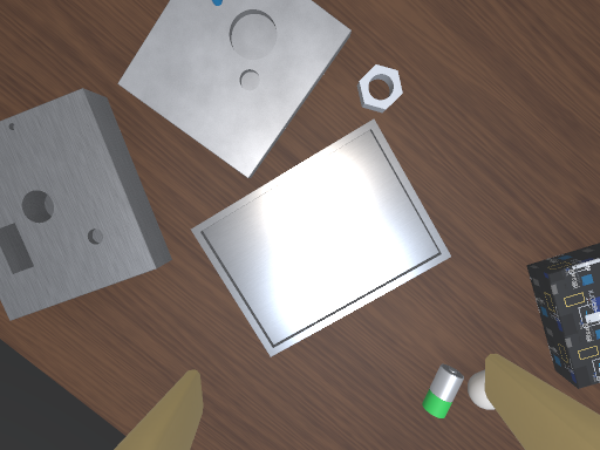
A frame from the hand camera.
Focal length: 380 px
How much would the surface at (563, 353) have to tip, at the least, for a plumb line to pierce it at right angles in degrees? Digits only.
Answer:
89
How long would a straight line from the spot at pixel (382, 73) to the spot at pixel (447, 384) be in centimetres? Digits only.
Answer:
32.8
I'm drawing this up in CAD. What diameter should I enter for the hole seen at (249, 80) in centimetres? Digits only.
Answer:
2.0
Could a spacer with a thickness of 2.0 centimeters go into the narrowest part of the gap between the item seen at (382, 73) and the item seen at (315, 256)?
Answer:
nope
